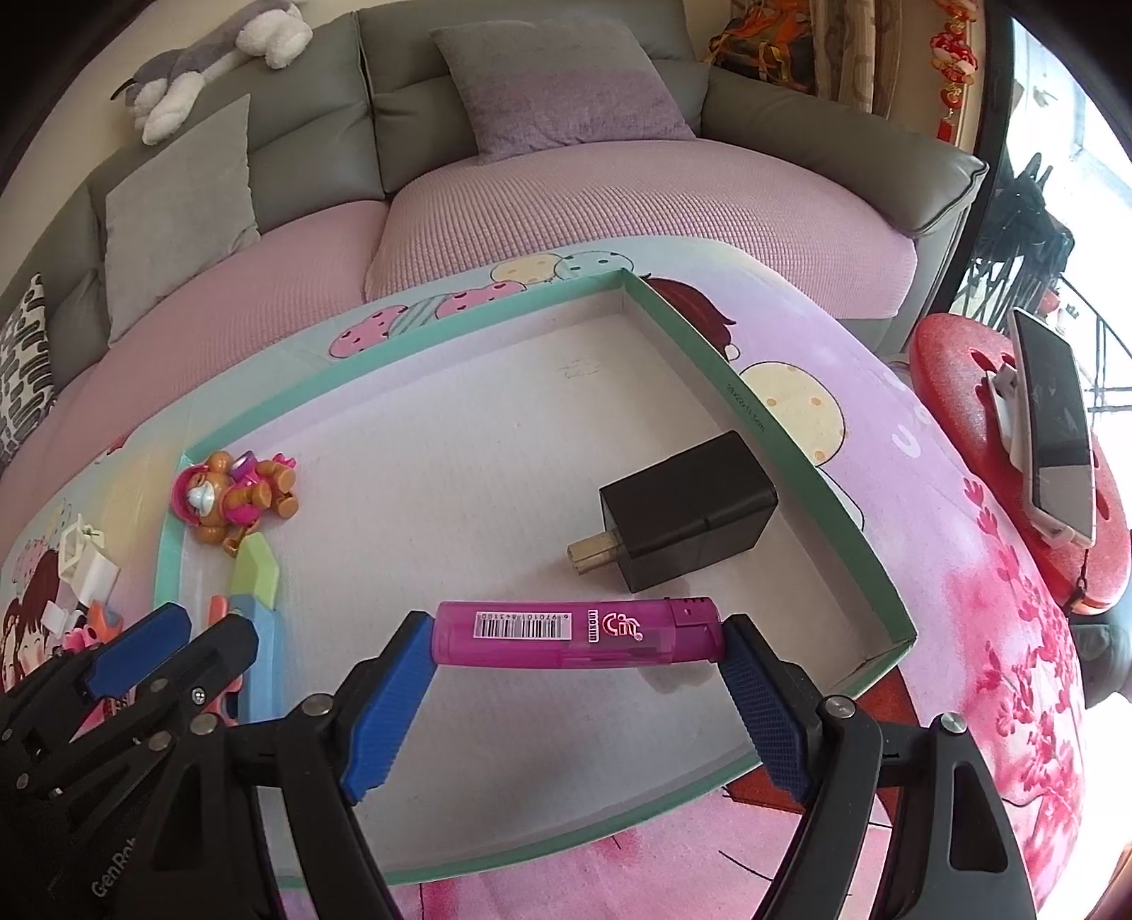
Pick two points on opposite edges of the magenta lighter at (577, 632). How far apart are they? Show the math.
Real size ≈ 1.8 cm
Endpoints: (577, 601), (578, 669)
Size in pixels = sqrt((578 - 577)^2 + (669 - 601)^2) = 68 px
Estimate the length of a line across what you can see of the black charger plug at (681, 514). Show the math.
Real size ≈ 6.9 cm
Endpoints: (574, 562), (768, 477)
Size in pixels = sqrt((768 - 574)^2 + (562 - 477)^2) = 212 px
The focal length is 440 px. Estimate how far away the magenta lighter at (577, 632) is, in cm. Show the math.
Distance from the camera = focal length * real size / size in pixels = 440 * 1.8 / 68 = 11.6 cm
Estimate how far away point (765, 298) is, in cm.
25.4
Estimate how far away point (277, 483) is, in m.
0.170
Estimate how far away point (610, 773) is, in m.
0.123
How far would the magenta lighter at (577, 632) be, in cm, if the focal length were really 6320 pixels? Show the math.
Distance from the camera = focal length * real size / size in pixels = 6320 * 1.8 / 68 = 167.3 cm
